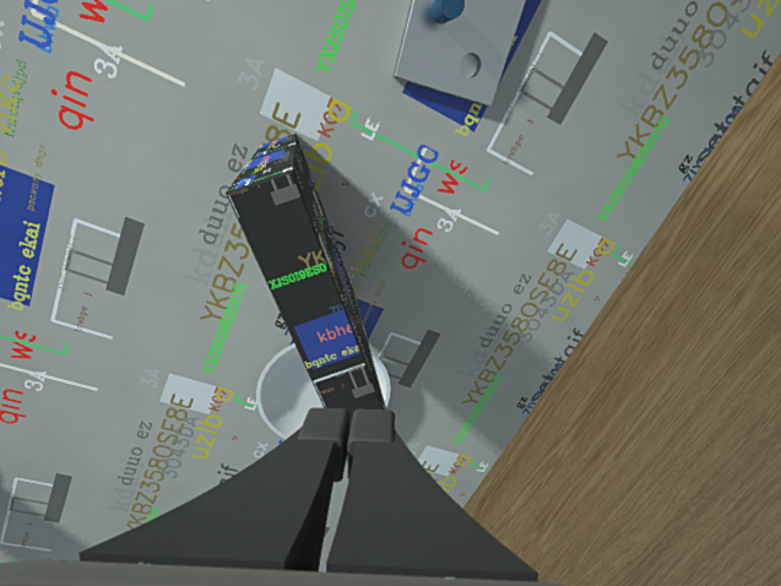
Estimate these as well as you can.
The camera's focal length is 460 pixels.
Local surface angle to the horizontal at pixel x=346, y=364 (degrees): 0
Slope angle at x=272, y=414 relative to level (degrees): 48
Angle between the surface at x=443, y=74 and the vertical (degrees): 90
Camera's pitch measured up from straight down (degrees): 25
